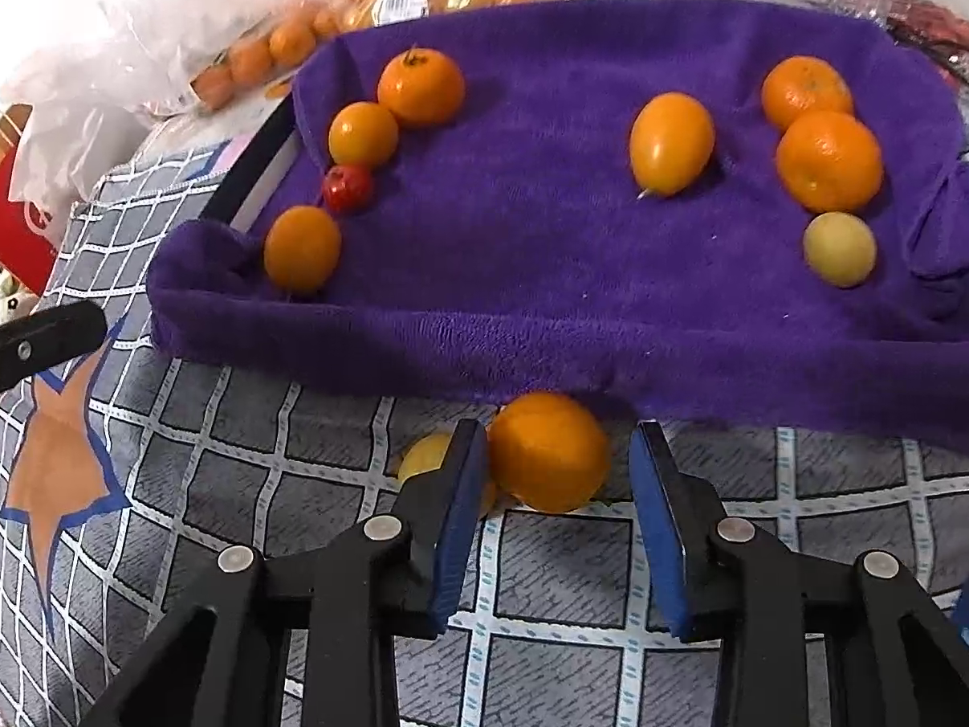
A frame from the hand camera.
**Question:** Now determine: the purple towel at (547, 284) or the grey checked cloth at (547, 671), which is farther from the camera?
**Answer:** the purple towel

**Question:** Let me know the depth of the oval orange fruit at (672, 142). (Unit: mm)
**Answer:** 167mm

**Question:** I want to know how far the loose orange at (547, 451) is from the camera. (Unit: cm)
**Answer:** 11.7cm

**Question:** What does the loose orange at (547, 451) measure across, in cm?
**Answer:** 3.3cm

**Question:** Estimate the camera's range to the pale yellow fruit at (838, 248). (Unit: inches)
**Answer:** 5.4in

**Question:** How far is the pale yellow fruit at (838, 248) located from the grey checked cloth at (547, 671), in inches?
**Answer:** 5.9in

